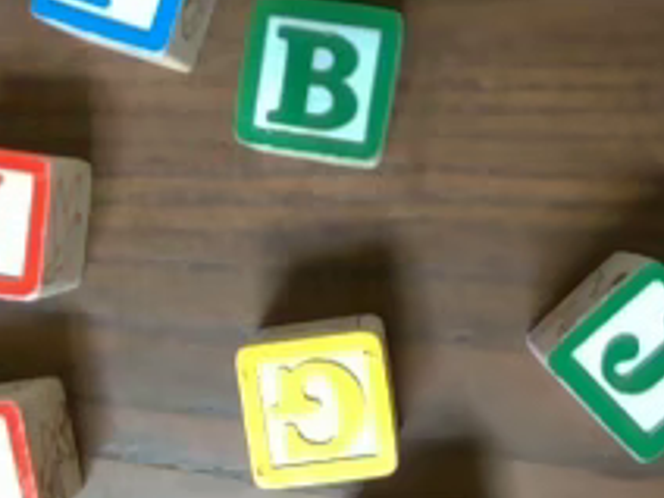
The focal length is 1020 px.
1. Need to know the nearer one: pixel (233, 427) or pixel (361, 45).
pixel (361, 45)
